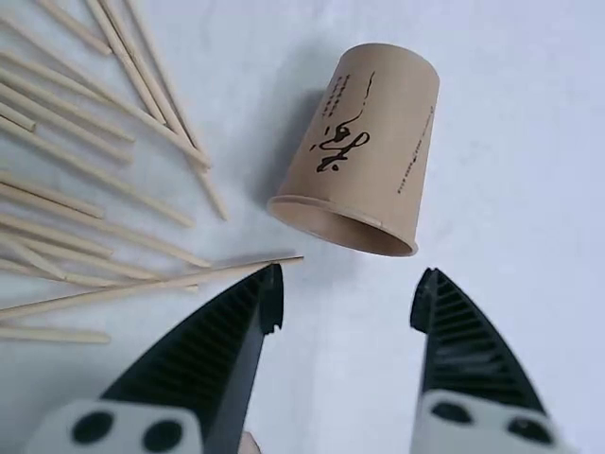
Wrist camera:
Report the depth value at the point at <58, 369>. 0.219 metres.
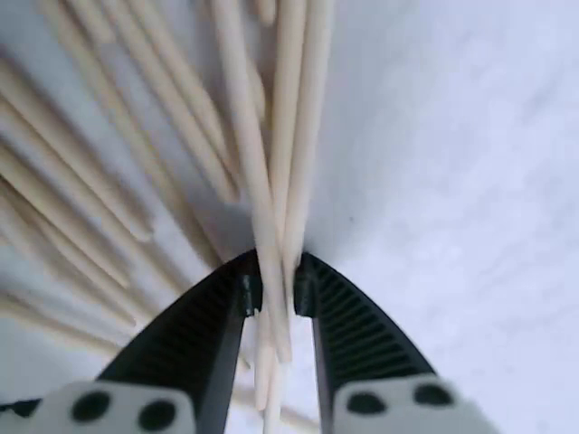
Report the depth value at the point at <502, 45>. 0.085 metres.
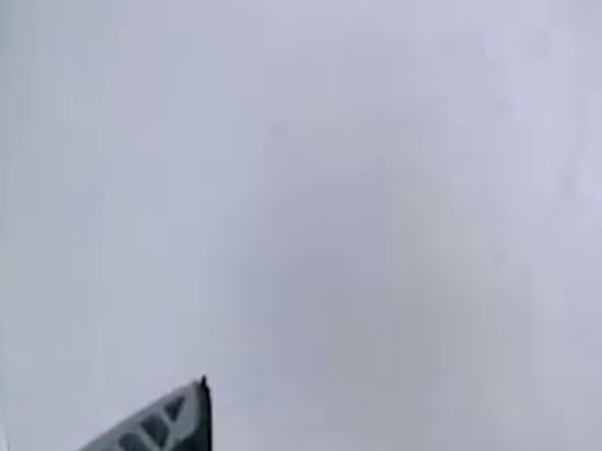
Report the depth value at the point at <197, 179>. 0.390 metres.
